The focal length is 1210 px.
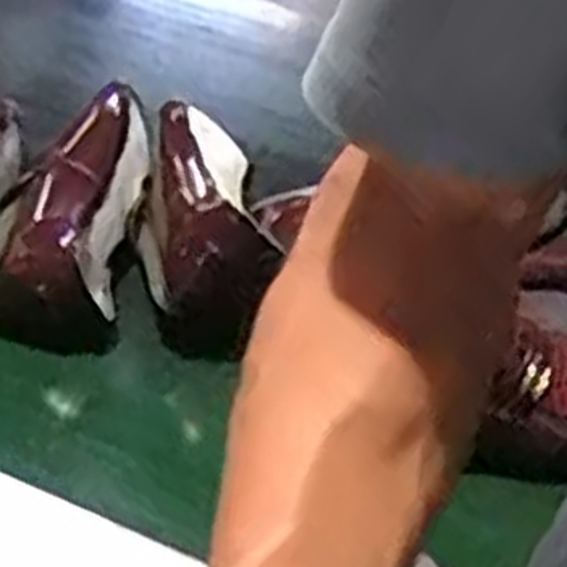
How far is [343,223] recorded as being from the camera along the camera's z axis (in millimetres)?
424

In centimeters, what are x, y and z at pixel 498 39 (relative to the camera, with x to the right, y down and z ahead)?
(6.1, -6.9, 35.1)

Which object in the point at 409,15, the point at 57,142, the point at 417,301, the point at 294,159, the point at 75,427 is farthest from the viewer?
the point at 294,159

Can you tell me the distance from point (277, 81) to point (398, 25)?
79.9 cm

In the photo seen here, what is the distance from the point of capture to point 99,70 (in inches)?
47.17

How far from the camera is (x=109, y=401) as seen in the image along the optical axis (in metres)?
0.83

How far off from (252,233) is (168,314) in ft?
0.27

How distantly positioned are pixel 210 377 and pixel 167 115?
0.23 m

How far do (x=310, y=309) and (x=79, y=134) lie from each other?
568 millimetres

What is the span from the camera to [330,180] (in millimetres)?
443

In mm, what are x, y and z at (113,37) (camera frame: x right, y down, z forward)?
(-174, -250, 1244)

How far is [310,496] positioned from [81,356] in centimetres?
50.8

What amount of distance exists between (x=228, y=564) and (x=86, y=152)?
23.65 inches

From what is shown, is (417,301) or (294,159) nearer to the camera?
(417,301)

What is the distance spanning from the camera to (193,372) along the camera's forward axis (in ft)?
2.76

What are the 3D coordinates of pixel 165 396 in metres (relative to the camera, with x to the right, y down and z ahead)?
(-0.082, 0.079, 0.833)

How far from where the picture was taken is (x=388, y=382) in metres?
0.40

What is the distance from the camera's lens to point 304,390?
0.40 m

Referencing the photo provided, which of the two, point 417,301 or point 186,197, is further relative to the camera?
point 186,197

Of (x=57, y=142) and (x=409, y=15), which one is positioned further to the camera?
(x=57, y=142)

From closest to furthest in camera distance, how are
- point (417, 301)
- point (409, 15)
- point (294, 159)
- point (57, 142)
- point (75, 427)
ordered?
point (409, 15)
point (417, 301)
point (75, 427)
point (57, 142)
point (294, 159)

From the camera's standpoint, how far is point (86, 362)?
85.4 centimetres

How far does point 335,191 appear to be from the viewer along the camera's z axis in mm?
437
